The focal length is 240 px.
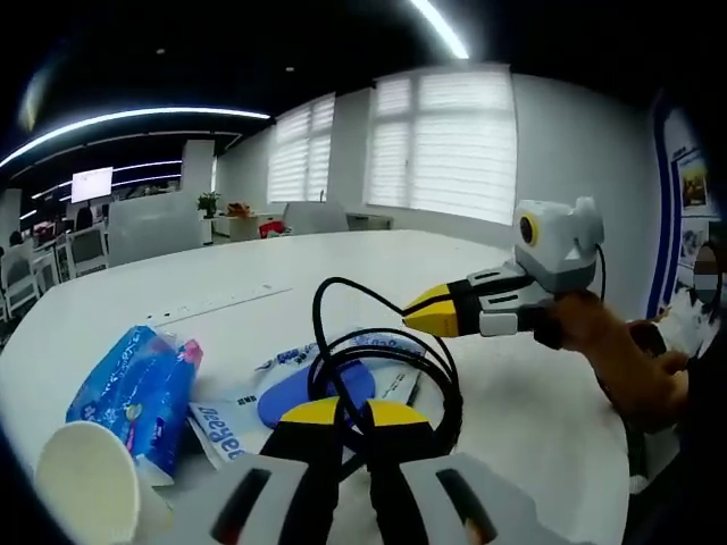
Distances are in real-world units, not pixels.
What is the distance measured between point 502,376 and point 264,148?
4.957 meters

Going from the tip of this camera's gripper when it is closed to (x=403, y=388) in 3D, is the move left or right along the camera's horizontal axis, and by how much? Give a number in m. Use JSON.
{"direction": "right", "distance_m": 0.036}

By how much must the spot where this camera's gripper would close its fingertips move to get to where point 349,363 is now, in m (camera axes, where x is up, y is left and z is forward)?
(-0.012, 0.007, 0.070)

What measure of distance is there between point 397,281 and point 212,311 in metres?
0.298

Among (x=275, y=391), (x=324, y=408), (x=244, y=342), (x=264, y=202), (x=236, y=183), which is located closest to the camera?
(x=324, y=408)

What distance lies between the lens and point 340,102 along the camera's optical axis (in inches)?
97.71

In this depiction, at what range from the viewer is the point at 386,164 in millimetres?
2382

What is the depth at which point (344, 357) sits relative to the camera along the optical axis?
0.193 meters

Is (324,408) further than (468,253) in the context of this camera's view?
No

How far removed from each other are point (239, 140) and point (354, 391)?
6.200m

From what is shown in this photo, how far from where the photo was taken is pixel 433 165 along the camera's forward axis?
2061 millimetres

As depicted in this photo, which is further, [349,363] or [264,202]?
[264,202]

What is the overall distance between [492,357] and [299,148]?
12.748 ft

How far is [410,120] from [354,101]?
2.895 ft

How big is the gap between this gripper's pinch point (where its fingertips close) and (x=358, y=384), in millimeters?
52

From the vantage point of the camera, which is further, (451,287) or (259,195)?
(259,195)

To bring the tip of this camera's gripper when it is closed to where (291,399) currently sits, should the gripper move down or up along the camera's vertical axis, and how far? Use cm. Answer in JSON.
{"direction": "down", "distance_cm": 2.7}

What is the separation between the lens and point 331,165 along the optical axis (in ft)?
9.369

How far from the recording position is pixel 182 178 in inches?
141.94

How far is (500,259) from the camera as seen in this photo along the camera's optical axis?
2.287 feet

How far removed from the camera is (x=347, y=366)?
191 millimetres

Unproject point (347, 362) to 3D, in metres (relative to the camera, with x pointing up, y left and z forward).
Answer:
(-0.062, 0.011, 0.194)

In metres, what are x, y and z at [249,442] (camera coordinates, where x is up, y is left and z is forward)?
(-0.088, 0.063, 0.106)

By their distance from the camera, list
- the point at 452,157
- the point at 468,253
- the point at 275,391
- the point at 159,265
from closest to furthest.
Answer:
1. the point at 275,391
2. the point at 159,265
3. the point at 468,253
4. the point at 452,157

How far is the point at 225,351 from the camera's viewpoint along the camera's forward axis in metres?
0.202

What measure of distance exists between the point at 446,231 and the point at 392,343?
2167mm

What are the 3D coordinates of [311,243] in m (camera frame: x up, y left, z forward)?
(0.122, 0.132, 0.639)
